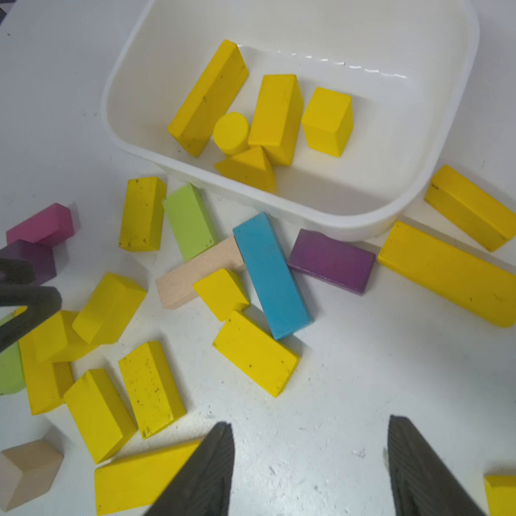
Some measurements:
Sweeping upward from the bottom border of the picture, would the long yellow bar be reached after the cylinder located at column 231, row 132?
no
If someone named the wrong side of the wedge for the long yellow bar from the camera's view, which side would a correction say: left or right?
right
If I slice the image with a vertical cut through the gripper, which piece, right or left, would not contain the long yellow bar?
left
I want to add a text label beside the cylinder located at column 231, row 132 on its side away from the gripper. Should it go to the right or left of the cylinder located at column 231, row 132?
left
